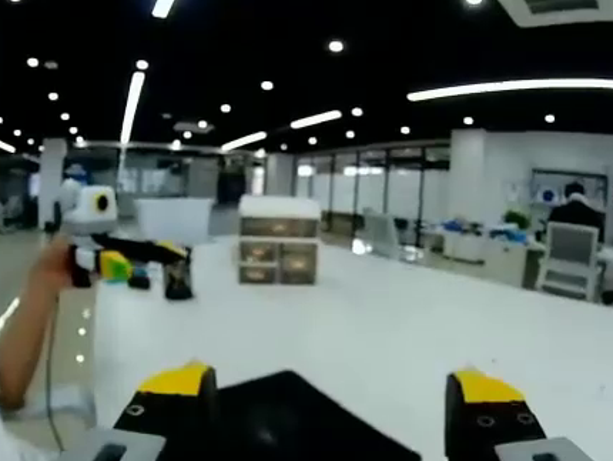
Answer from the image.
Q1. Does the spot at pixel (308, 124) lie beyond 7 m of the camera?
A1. No.

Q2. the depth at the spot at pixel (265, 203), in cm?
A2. 90.2 cm.

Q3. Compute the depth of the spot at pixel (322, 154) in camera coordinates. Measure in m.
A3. 6.178 m.

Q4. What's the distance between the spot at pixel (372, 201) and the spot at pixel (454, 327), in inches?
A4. 224.2 in.

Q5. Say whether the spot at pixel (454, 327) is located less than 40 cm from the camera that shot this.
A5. No.

